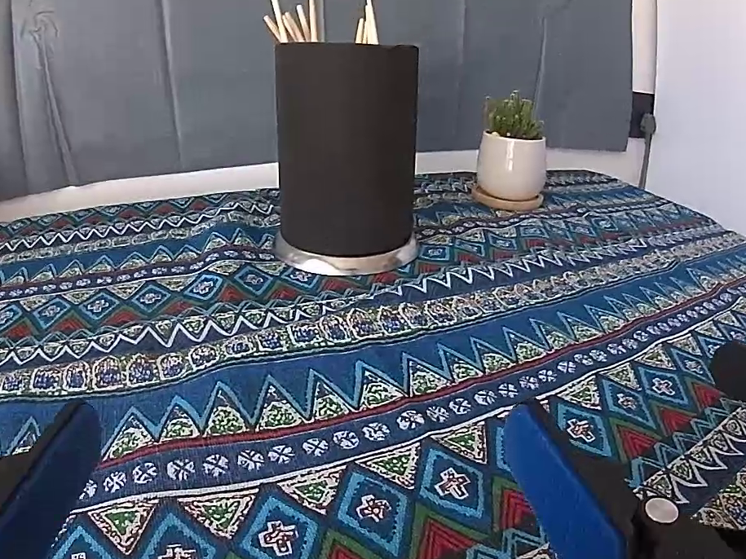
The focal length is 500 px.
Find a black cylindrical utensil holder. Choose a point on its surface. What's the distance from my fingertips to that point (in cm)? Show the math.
Where the fingertips would meet: at (298, 393), depth ≈ 13.1 cm
Black cylindrical utensil holder: at (344, 101), depth ≈ 32.0 cm
Forward = object depth - fingertip depth = 32.0 - 13.1 = 18.9 cm
Right of the fingertips ≈ 3.0 cm
Down from the fingertips ≈ -14.1 cm
Distance = √(forward² + right² + down²) = √(18.9² + 3.0² + (-14.1)²) = 23.8 cm
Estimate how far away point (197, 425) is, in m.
0.216
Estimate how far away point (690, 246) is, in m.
0.396
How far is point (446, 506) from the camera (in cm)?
17.0
